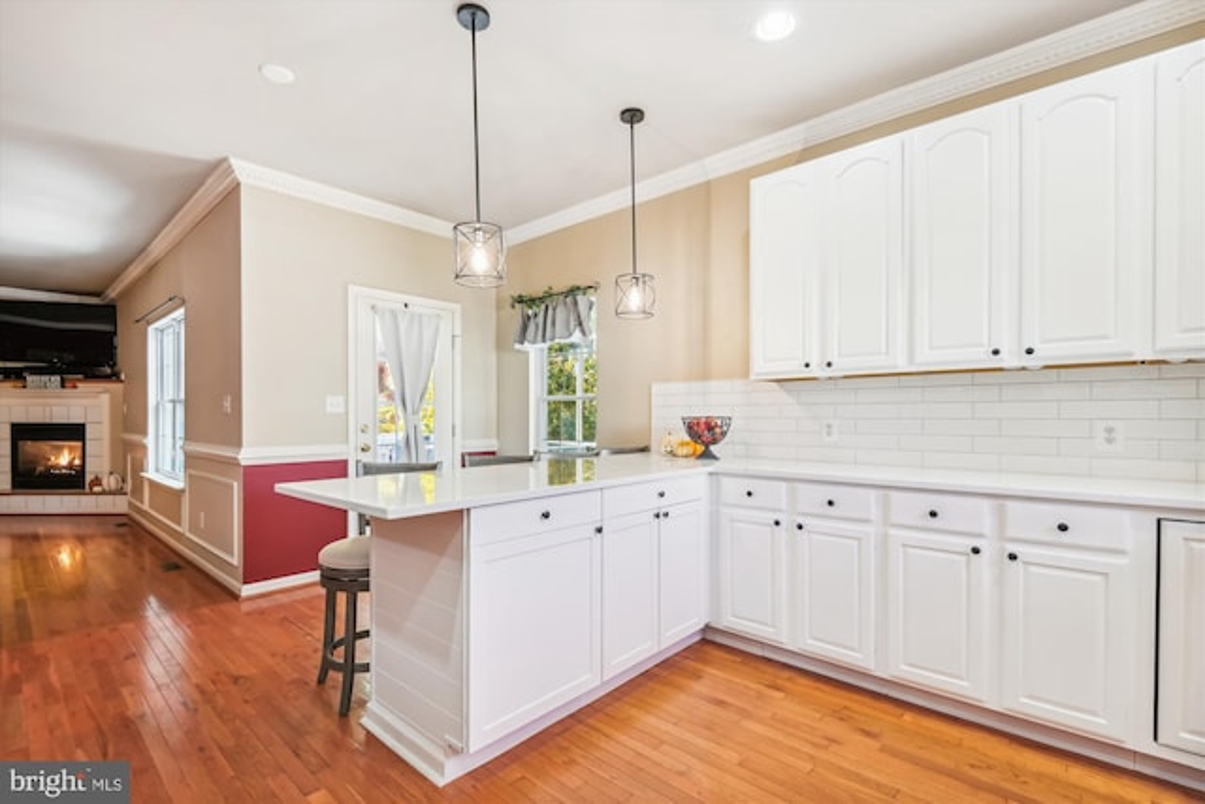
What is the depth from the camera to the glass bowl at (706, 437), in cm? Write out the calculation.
Opposite edges: (681, 419), (732, 419)
Actual size across the line of sight ≈ 28.9 cm
Size in pixels = 732 − 681 = 51 px
Focal length ≈ 560 px
Depth = focal length × actual size ÷ size in pixels = 560 × 28.9 ÷ 51 = 317.3 cm
